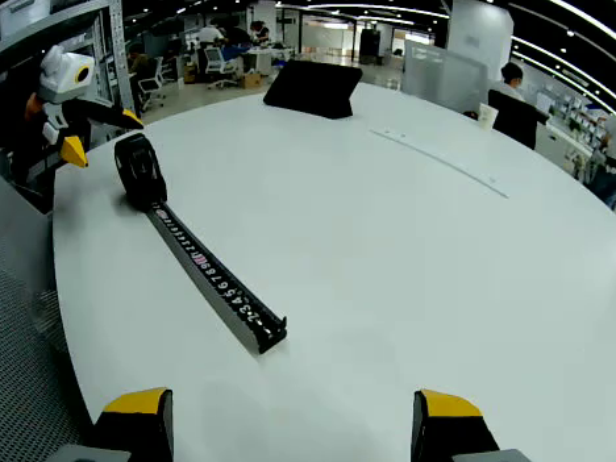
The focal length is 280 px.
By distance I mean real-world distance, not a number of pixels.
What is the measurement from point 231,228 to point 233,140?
22.4 centimetres

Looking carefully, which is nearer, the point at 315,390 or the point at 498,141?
the point at 315,390

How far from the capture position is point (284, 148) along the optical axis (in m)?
0.410

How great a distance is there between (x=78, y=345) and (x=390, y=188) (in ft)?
1.214

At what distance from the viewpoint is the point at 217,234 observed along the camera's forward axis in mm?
259

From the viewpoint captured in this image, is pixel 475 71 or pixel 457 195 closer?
pixel 457 195

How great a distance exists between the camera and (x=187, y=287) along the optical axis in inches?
8.27

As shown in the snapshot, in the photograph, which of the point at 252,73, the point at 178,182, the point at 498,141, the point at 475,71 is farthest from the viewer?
the point at 252,73

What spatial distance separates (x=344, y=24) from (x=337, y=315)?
20.412 ft

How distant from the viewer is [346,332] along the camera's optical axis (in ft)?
0.620

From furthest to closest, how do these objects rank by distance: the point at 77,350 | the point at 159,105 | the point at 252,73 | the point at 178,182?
the point at 252,73
the point at 159,105
the point at 178,182
the point at 77,350

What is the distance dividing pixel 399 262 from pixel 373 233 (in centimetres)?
4.2

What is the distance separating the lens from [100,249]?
0.238m

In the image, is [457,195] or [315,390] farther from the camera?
[457,195]

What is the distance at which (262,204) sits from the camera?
0.977 ft

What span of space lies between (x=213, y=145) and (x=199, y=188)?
131 millimetres

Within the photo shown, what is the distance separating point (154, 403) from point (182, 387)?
88 mm

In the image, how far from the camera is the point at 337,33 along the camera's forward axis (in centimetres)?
462.7

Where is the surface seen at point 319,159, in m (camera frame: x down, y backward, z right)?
(-0.100, -0.385, 0.016)

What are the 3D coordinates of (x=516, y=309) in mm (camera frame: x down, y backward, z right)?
(70, -205, 202)

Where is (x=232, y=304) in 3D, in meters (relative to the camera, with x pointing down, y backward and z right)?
(0.054, -0.196, -0.056)

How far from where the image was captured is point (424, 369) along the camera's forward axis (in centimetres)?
16.7

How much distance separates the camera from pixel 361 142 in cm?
44.3
